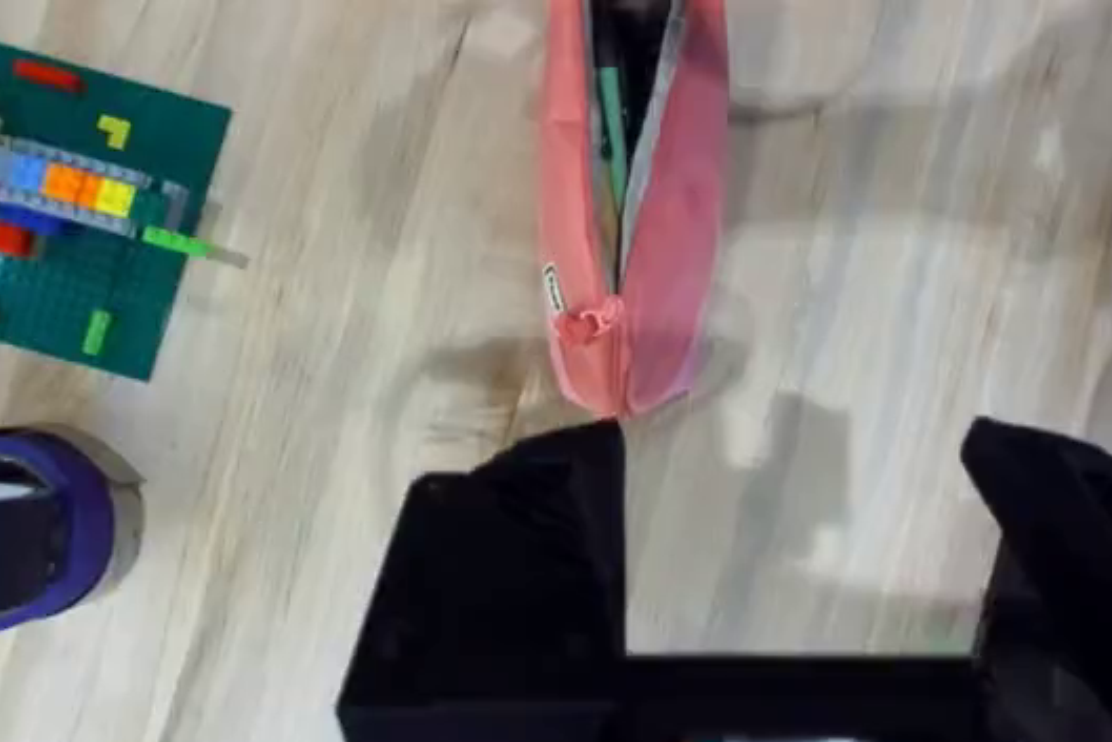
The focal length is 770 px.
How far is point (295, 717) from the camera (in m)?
0.425
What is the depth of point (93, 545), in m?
0.383
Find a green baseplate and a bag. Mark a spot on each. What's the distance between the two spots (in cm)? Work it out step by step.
Green baseplate: pixel (95, 272), depth ≈ 42.4 cm
Bag: pixel (637, 62), depth ≈ 40.7 cm
Difference in the image plane ≈ 31.9 cm
Depth difference = 42.4 - 40.7 = 1.7 cm
Distance = √(difference in the image plane² + depth difference²) = √(31.9² + 1.7²) = 31.9 cm
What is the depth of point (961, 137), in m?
0.448
